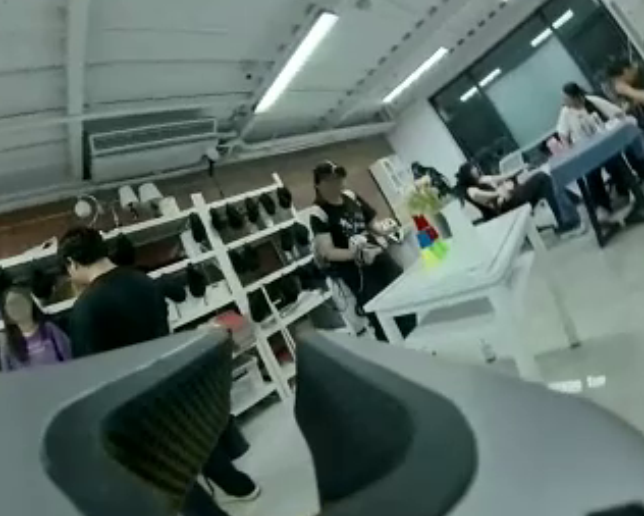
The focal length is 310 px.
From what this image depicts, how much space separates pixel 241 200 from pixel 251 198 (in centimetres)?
10.9

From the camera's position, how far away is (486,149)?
17.040 feet

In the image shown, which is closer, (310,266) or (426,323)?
(426,323)

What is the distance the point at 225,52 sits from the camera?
215.3 cm

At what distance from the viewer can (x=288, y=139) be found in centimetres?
392.2

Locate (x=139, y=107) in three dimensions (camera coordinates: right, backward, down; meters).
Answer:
(-1.543, -2.091, -1.245)

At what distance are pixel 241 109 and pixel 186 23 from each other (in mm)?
1457

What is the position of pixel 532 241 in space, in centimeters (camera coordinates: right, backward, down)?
(104.7, -145.1, -3.6)

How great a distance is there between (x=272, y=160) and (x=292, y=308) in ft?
7.154

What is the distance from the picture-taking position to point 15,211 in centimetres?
201.7

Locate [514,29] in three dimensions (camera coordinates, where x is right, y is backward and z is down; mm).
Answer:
(3476, -4005, -3531)

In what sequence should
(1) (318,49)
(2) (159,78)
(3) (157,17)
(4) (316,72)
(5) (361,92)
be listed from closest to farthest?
(3) (157,17) → (2) (159,78) → (1) (318,49) → (4) (316,72) → (5) (361,92)

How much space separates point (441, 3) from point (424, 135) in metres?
2.611

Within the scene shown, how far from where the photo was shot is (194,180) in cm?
329.4

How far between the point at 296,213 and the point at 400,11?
8.708 feet

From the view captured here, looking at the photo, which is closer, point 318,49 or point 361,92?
point 318,49

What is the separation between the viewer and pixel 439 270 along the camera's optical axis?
1.365m

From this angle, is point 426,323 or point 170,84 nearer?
point 426,323

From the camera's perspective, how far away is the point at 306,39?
1990mm

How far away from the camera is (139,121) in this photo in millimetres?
2227

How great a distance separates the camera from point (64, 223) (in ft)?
7.615

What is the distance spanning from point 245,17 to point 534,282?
124.94 inches

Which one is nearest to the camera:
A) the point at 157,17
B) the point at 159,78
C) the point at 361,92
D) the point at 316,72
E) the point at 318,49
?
the point at 157,17
